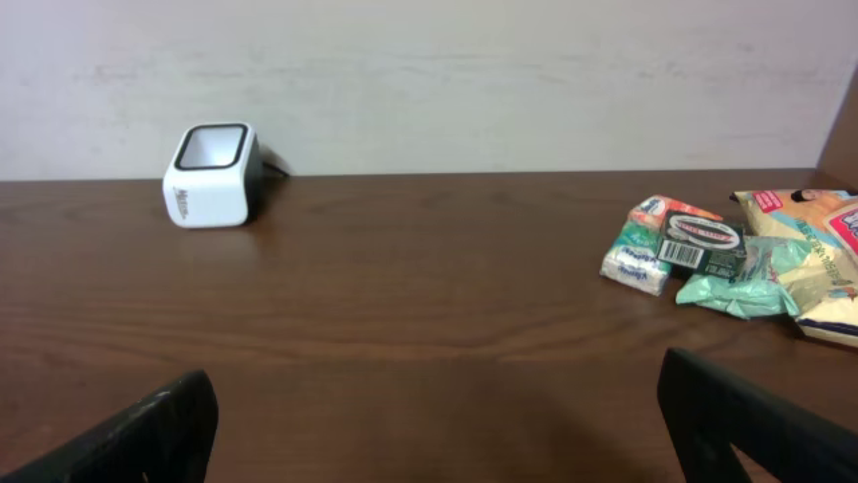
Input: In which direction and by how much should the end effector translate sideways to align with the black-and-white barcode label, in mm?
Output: 214 mm to the right
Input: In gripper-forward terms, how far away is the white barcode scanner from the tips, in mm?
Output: 375 mm
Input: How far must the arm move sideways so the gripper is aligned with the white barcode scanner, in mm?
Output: 230 mm to the left
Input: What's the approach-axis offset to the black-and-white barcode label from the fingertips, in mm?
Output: 261 mm
